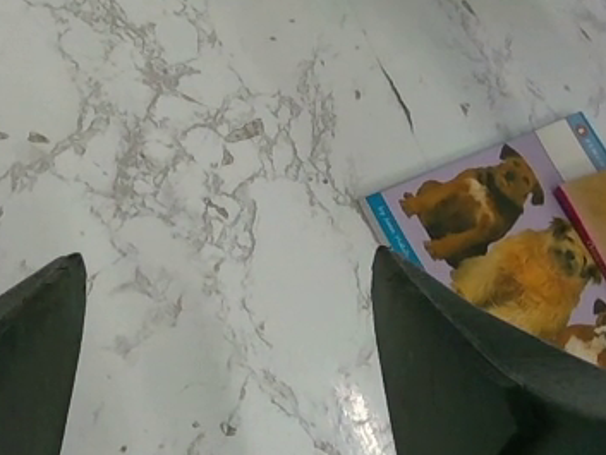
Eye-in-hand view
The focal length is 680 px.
What distance separates the point at (30, 292) from the camera?
about 11.2 centimeters
How much depth separates the point at (435, 423) from the point at (81, 376)?
about 14.8 centimeters
Find the distance between the point at (471, 186) and the camera.
about 40.6 centimeters
Give me the range from the camera to the point at (54, 253).
about 26.9 centimeters
Is the point at (464, 308) nearer to the point the photo was taken from than the point at (33, 33)? Reply YES or NO.
YES
Work out how far the point at (30, 292) is from the point at (33, 33).
about 23.3 centimeters
Judging from the image, how far is the point at (81, 376) from the point at (54, 253)?
about 5.2 centimeters
